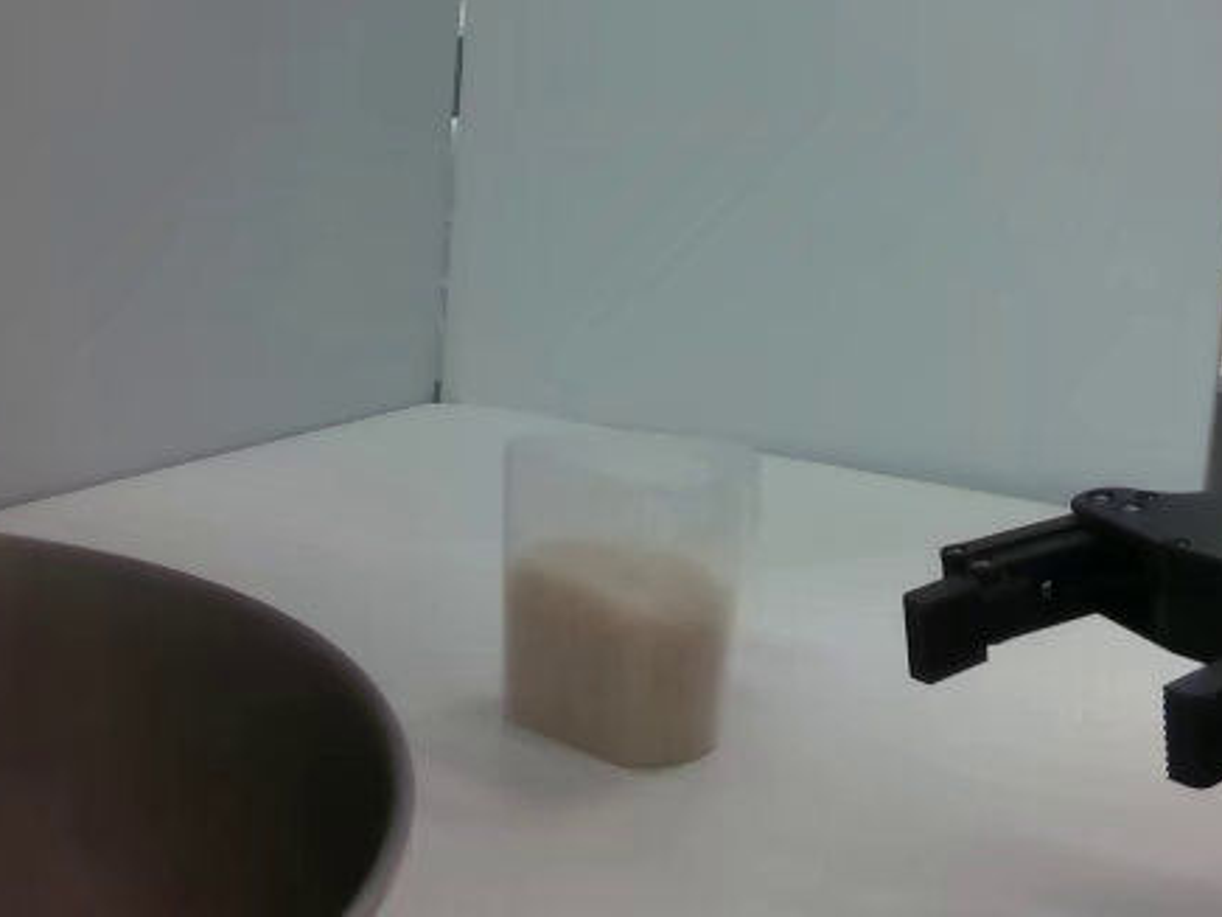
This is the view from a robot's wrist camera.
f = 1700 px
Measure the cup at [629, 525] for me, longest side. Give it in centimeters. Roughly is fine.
9

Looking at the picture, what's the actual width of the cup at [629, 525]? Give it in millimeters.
63

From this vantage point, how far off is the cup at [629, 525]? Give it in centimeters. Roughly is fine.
44

